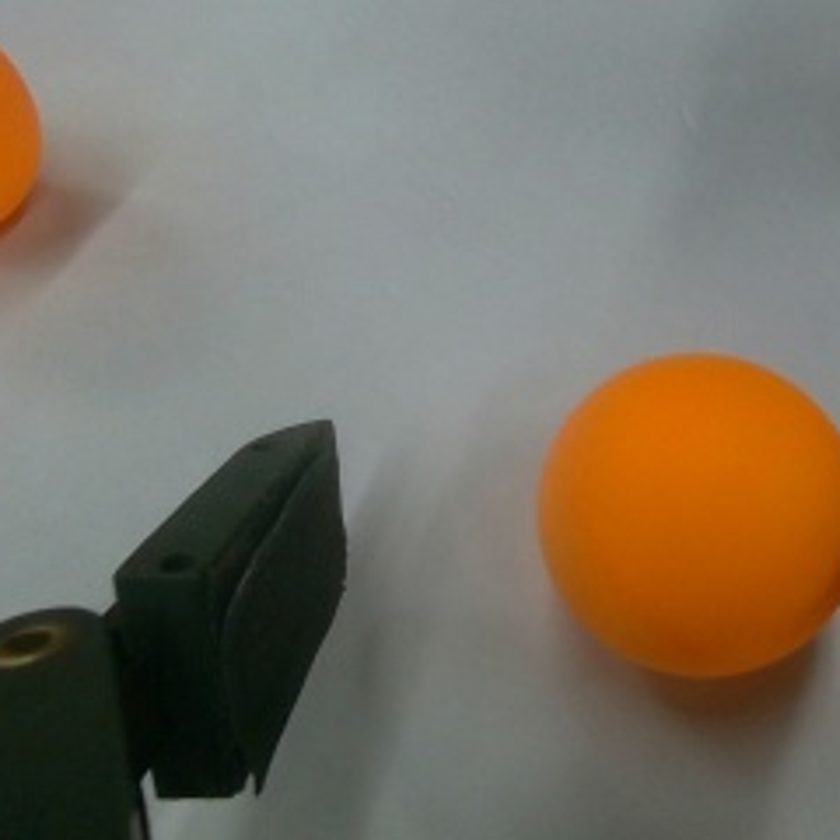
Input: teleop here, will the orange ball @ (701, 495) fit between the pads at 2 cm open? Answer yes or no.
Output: No.
